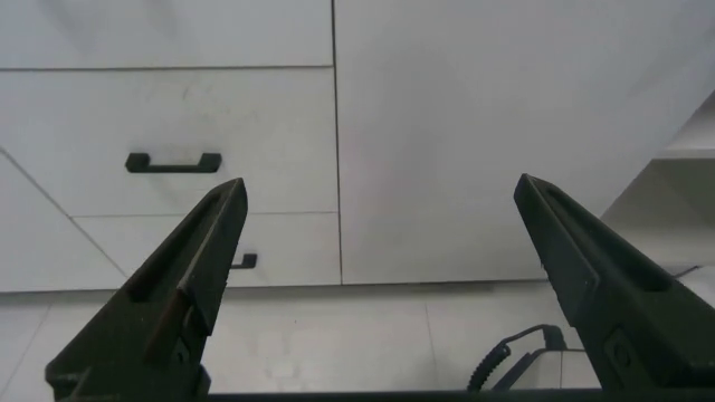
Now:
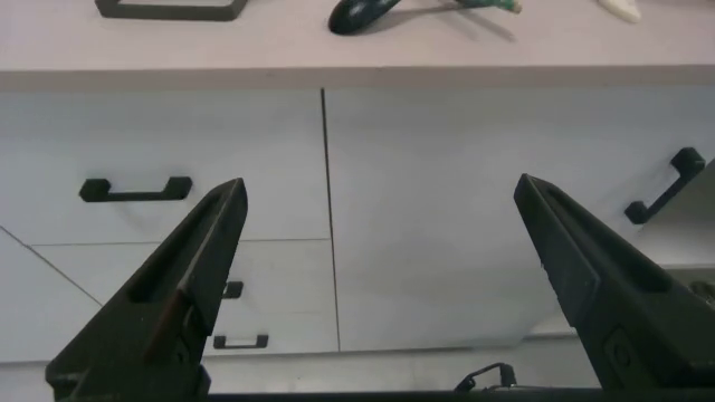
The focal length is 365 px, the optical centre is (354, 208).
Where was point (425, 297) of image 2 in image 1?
[452, 191]
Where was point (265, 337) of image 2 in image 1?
[254, 256]
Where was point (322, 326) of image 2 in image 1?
[323, 240]
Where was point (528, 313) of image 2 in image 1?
hidden
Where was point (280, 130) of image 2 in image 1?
out of view
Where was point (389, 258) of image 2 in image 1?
[412, 109]
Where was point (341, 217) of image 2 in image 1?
[351, 12]
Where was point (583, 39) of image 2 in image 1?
out of view
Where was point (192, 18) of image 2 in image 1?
out of view
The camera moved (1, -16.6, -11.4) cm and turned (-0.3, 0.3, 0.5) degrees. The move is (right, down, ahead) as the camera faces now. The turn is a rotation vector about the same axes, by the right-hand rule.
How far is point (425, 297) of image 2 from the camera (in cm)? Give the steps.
In image 1: (452, 191)
Lens distortion: small
With the camera's turn undone = (452, 191) rotated by (0.3, -0.3, -0.5) degrees = (450, 188)
Parallax in y = 188 - 297 = -109 px
Pixels from centre = 188 - 208 = -20 px
Depth = (focal length × move down - pixels from centre × move ahead) / parallax = (365 × (-16.6) - (-20) × (-11.4)) / (-109) = (-6059 - 228) / (-109) = -6287 / (-109) = 57.7 cm
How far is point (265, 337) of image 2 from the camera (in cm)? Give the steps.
In image 1: (254, 256)
Lens distortion: small
With the camera's turn undone = (254, 256) rotated by (0.3, -0.3, -0.5) degrees = (252, 255)
Parallax in y = 255 - 337 = -82 px
Pixels from centre = 255 - 208 = 47 px
Depth = (focal length × move down - pixels from centre × move ahead) / parallax = (365 × (-16.6) - 47 × (-11.4)) / (-82) = (-6059 - (-535.8)) / (-82) = -5523.2 / (-82) = 67.4 cm
